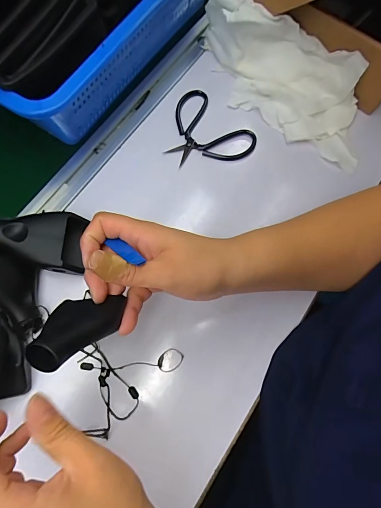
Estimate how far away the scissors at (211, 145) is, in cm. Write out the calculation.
Edges: (164, 151), (252, 151)
Actual span parallel to the image plane ≈ 11.5 cm
Span in pixels = 252 - 164 = 88 px
Focal length ≈ 340 px
Depth = focal length × actual span / span in pixels = 340 × 11.5 / 88 = 44.4 cm
